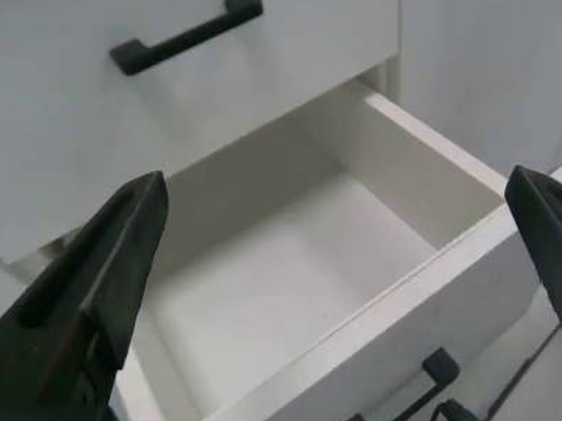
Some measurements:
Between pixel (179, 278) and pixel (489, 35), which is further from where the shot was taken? pixel (179, 278)
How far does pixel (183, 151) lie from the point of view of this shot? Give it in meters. 0.334
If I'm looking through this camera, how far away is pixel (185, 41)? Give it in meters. 0.273
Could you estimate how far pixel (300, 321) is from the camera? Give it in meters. 0.508
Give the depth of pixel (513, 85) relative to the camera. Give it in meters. 0.545
